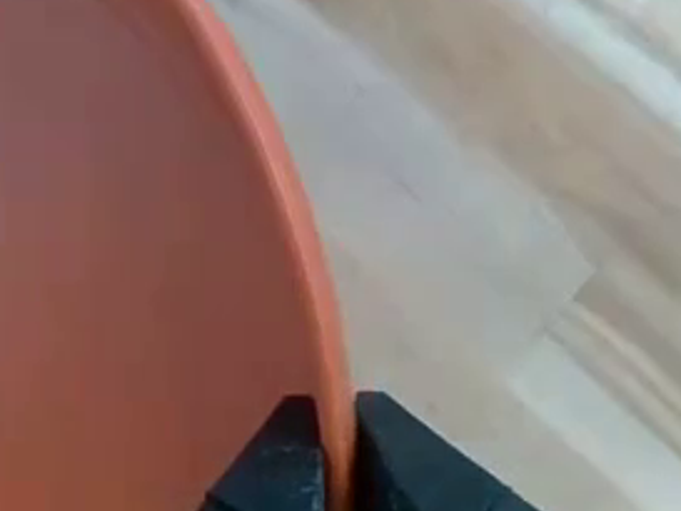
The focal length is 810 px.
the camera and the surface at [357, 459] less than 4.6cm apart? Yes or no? no
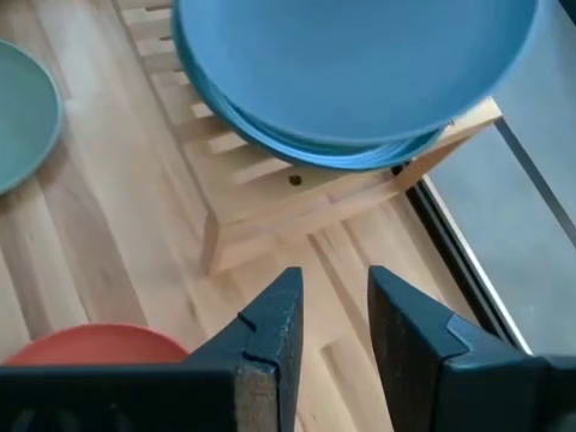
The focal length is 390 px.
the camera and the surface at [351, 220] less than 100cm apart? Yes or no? yes
